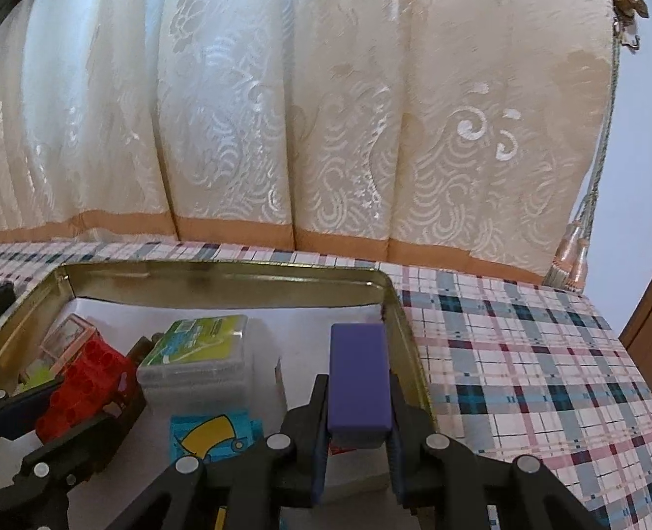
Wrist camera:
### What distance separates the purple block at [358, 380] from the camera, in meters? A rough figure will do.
0.09 m

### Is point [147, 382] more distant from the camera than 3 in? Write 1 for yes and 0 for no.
1

